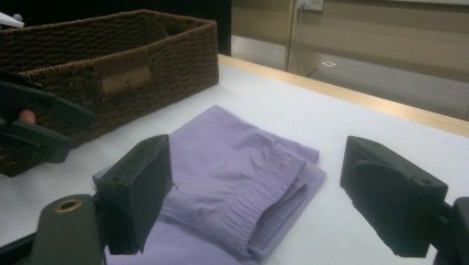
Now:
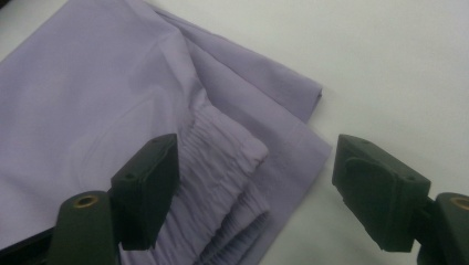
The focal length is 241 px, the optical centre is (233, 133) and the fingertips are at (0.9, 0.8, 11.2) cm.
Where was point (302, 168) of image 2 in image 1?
[315, 179]
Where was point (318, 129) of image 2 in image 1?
[319, 167]
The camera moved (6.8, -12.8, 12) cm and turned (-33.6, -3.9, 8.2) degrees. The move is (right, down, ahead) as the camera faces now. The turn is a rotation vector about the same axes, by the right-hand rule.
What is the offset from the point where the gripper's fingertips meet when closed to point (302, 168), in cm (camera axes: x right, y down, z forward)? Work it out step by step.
Match in image 1: (315, 179)
Lens distortion: small
Without the rotation = (315, 179) rotated by (33.6, 3.9, -8.2) degrees = (337, 16)
Shift in y = 16 - 168 = -152 px
Pixels from centre = 16 - 133 = -117 px
Depth = (focal length * move down - pixels from centre * move ahead) / shift = (241 * (-12.8) - (-117) * 12) / (-152) = (-3084.8 - (-1404)) / (-152) = -1680.8 / (-152) = 11.1 cm
Right of the camera = (x - centre x) * depth / focal length = (302 - 233) * 11.1 / 241 = 3.2 cm
Down from the camera = (y - centre y) * depth / focal length = (168 - 133) * 11.1 / 241 = 1.6 cm
From the fingertips = (right, down, depth) - fingertips = (3.2, 1.6, 11.1) - (0.9, 0.8, 11.2) = (2.3, 0.8, -0.1) cm
Between the fingers? maybe
